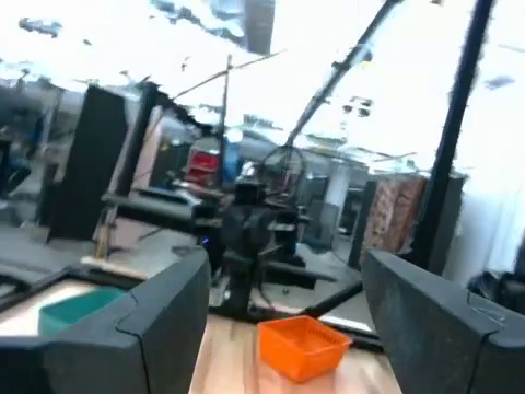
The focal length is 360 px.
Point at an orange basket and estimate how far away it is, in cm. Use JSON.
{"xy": [288, 351], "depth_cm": 57.0}
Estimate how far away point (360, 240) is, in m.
5.410
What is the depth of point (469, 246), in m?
3.781
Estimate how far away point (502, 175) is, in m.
3.624
